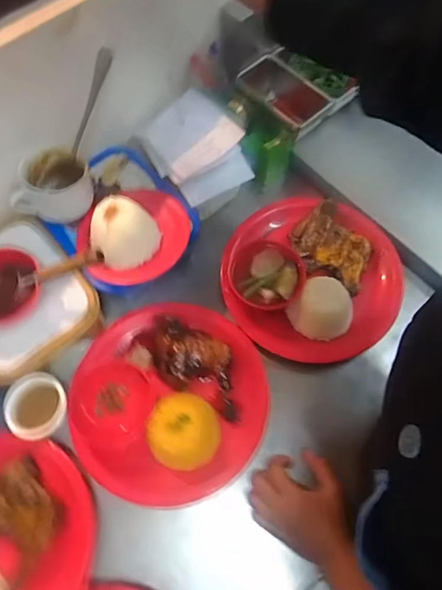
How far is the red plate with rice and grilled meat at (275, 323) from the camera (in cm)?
60.7
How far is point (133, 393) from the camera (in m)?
0.510
